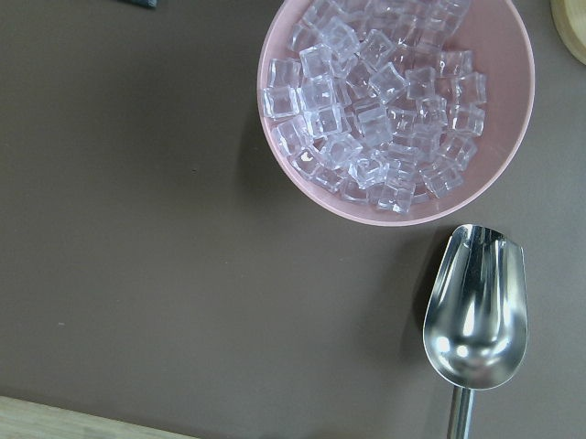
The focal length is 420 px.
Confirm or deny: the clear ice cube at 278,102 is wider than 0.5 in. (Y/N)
Y
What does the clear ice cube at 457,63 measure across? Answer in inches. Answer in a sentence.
The physical width of the clear ice cube at 457,63 comes out to 1.1 in.
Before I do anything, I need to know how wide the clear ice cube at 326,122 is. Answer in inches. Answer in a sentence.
To grasp the clear ice cube at 326,122, the gripper must open about 1.1 in.
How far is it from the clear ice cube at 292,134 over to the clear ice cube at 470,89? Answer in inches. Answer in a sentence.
The clear ice cube at 292,134 and the clear ice cube at 470,89 sit about 6.2 in from each other.
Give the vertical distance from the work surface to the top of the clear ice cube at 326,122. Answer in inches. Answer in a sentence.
Measured up from the work surface, the highest point of the clear ice cube at 326,122 is at 3.1 in.
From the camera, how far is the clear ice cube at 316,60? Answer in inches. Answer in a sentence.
Seen from the camera, the clear ice cube at 316,60 lies at a depth of 12.8 in.
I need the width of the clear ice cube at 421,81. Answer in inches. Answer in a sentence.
The true width of the clear ice cube at 421,81 is 0.9 in.
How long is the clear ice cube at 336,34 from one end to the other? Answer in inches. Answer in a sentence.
The physical length of the clear ice cube at 336,34 comes to roughly 1.2 in.
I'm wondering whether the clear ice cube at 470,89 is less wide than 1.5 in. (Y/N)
Y
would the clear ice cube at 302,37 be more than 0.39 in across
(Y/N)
Y
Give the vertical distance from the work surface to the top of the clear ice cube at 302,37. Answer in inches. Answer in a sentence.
The top of the clear ice cube at 302,37 is 2.7 in above the work surface.
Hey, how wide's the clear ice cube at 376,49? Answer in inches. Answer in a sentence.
Width-wise, the clear ice cube at 376,49 comes in at 1.1 in.
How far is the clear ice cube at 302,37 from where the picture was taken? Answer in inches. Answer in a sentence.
By my estimate, the clear ice cube at 302,37 is 12.9 in from the camera.
